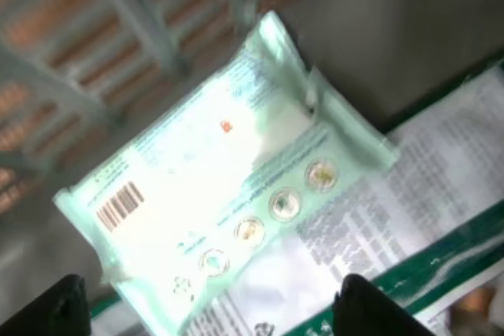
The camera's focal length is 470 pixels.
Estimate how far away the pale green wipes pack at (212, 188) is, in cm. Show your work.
Real size ~ 13.1 cm
Edges: (107, 279), (330, 88)
Size in pixels = sqrt((330 - 107)**2 + (279 - 88)**2) = 294 px
Depth = focal length * real size / size in pixels = 470 * 13.1 / 294 = 20.9 cm
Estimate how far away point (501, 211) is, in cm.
20.2
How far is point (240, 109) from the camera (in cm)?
20.1
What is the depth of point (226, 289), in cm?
20.1
